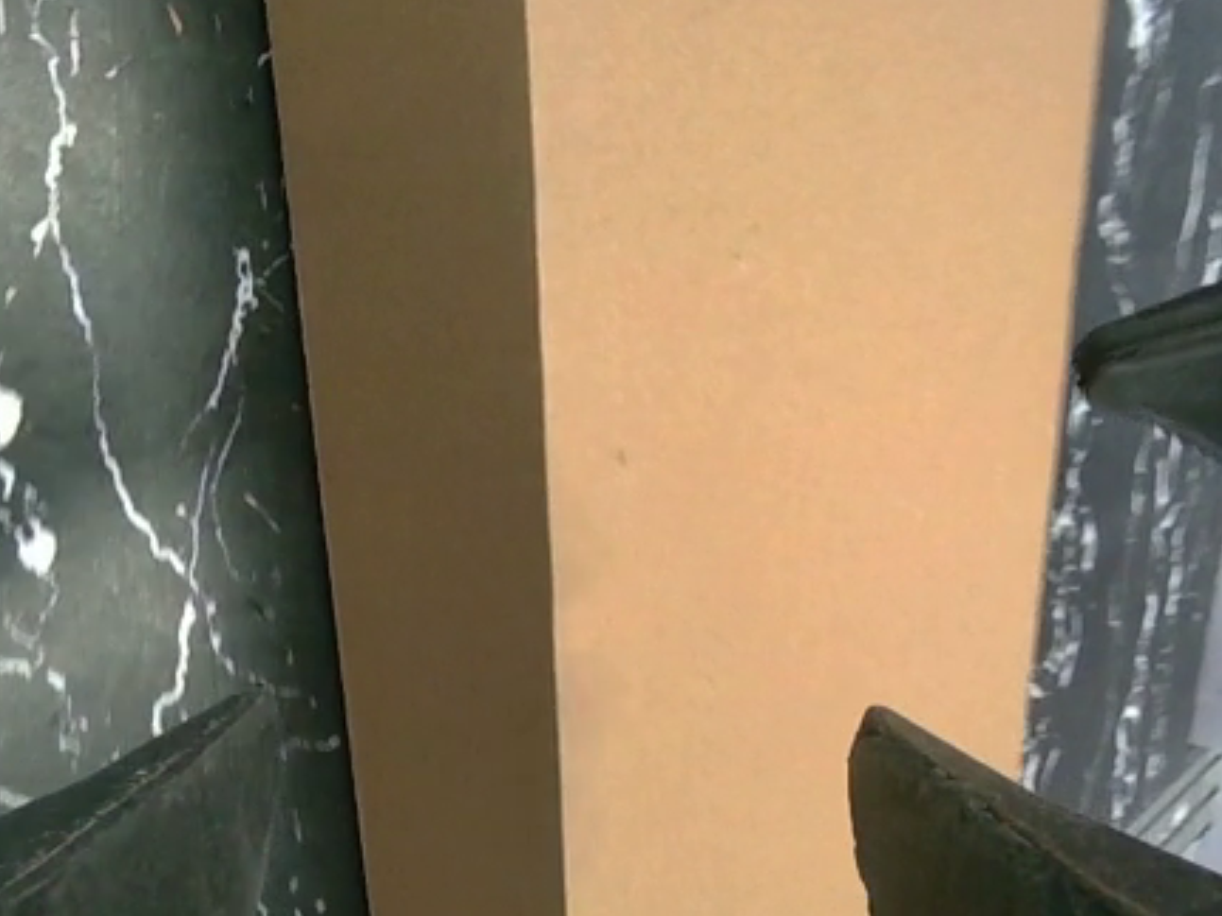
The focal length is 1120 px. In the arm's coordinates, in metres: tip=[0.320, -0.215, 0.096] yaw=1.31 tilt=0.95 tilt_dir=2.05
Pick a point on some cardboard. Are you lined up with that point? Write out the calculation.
Cardboard: at (684, 199)
Going straight down, the gripper lands at: (243, 602)
Error right in the image ≈ 0.045 m
Error up in the image ≈ 0.069 m
Image right, in the arm's axes = (cos(yaw), sin(yaw)) = (cos(1.31), sin(1.31)) = (0.258, 0.966)
Image up, in the arm's axes = (-sin(yaw), cos(yaw)) = (-0.966, 0.258)
Move = error right * image right + error up * image up = 0.045 * (0.258, 0.966) + 0.069 * (-0.966, 0.258) = (-0.055, 0.061) m
Goal = tip + move = (0.320, -0.215) + (-0.055, 0.061) = (0.265, -0.154) m
Length of the move = sqrt((-0.055)^2 + 0.061^2) = 0.082 m
Lined up (within 0.02 m)? 0.082 >= 0.02, so no
